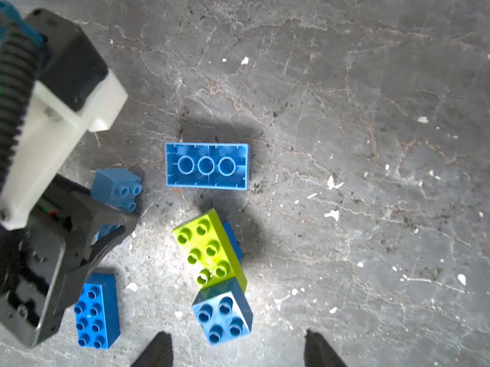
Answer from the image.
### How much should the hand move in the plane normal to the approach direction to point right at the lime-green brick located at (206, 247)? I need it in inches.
Left by 1in, down by 1in

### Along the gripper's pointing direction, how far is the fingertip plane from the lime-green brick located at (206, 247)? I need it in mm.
87mm

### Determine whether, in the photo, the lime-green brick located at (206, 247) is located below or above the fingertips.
Above

